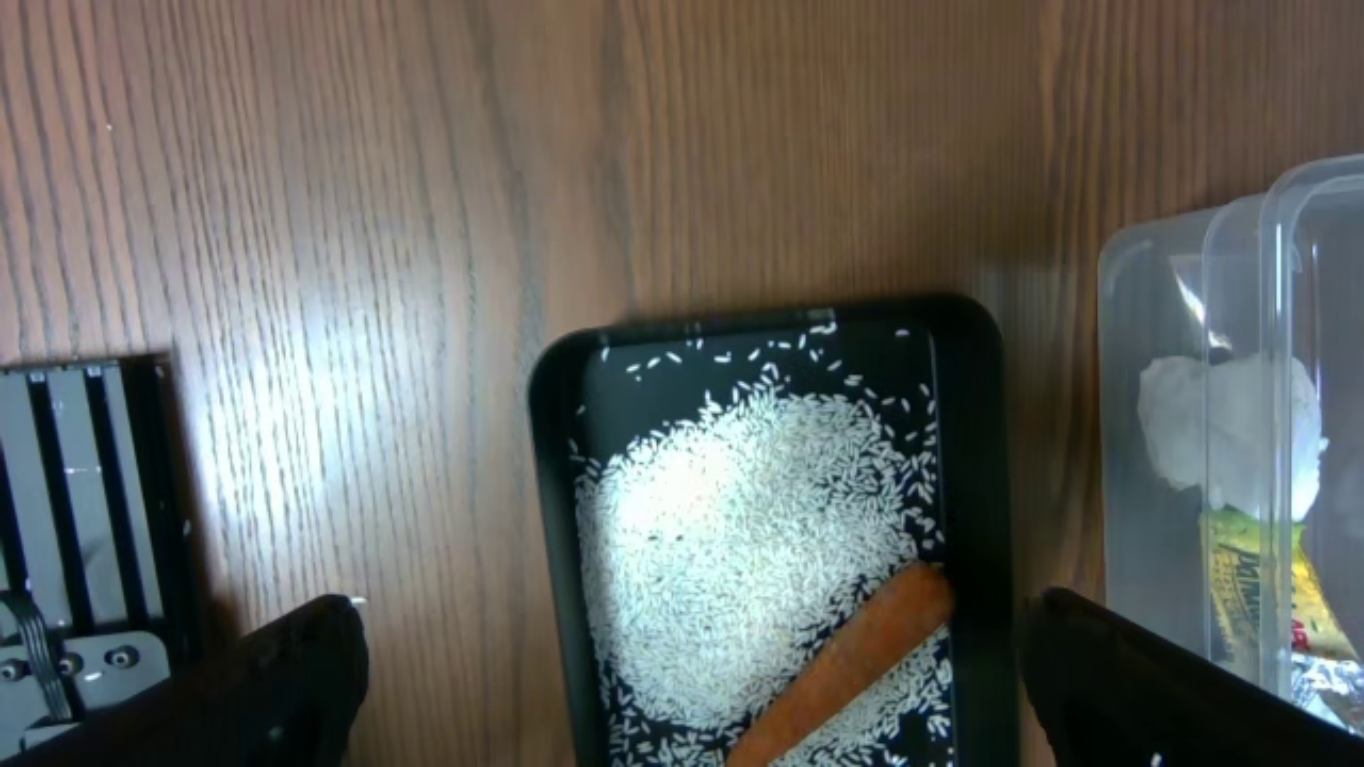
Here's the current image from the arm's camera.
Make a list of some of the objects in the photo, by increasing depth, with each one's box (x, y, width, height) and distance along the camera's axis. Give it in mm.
1. clear plastic container: [1098, 156, 266, 549], 251 mm
2. black metal device: [0, 358, 202, 400], 265 mm
3. white plastic bag: [1138, 354, 188, 168], 267 mm
4. yellow snack packet: [1204, 509, 154, 166], 296 mm
5. black tray: [529, 296, 490, 469], 299 mm
6. orange carrot: [727, 565, 226, 202], 301 mm
7. white rice: [575, 384, 376, 381], 311 mm

